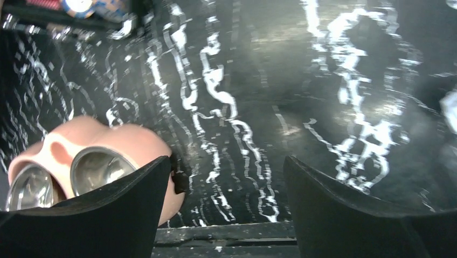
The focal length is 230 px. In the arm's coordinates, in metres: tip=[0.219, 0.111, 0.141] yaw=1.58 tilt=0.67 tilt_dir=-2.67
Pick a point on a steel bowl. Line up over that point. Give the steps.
Steel bowl: pixel (100, 166)
Where the gripper would land: (265, 120)
Error right in the picture: about -0.235 m
Error up in the picture: about -0.083 m
Picture right, in the arm's axes = (cos(yaw), sin(yaw)) = (cos(1.58), sin(1.58)) = (-0.009, 1.000)
Picture up, in the arm's axes = (-sin(yaw), cos(yaw)) = (-1.000, -0.009)
Move = error right * picture right + error up * picture up = -0.235 * (-0.009, 1.000) + (-0.083) * (-1.000, -0.009) = (0.085, -0.234) m
New position = tip + move = (0.219, 0.111) + (0.085, -0.234) = (0.304, -0.123) m
Length of the move = sqrt(0.085^2 + (-0.234)^2) = 0.249 m
Lined up already (within 0.02 m)? 0.249 >= 0.02, so no
